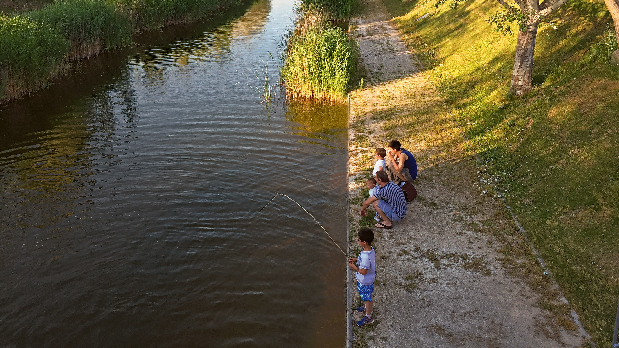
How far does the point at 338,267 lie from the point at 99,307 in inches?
155

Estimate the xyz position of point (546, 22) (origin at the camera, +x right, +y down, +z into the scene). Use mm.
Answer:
(6675, -4268, 12336)

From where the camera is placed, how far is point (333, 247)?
823 centimetres

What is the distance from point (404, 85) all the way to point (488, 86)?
3629 millimetres

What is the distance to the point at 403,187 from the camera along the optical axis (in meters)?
8.95

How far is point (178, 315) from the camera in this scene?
6754 millimetres

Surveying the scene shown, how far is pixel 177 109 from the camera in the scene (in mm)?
15922

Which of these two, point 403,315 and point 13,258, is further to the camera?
point 13,258

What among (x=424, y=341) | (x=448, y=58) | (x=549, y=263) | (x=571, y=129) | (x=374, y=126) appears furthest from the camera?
(x=448, y=58)

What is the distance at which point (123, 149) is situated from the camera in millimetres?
12742

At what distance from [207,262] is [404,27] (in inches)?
1001

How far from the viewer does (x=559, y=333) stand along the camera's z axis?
5527 mm

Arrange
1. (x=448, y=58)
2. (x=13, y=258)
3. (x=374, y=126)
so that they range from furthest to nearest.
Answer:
(x=448, y=58), (x=374, y=126), (x=13, y=258)

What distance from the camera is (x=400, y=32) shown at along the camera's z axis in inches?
1105

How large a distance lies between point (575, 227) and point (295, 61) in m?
11.3

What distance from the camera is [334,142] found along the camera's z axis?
42.5 feet

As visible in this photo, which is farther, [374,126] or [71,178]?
[374,126]

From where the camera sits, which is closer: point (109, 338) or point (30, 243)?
point (109, 338)

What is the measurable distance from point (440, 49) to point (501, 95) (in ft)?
29.3

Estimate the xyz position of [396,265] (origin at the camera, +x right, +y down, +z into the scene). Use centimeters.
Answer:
(141, 150, 714)

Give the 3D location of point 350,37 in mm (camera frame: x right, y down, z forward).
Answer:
(2532, -8407, 26984)

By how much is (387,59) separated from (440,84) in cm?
544

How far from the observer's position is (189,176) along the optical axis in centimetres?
1103
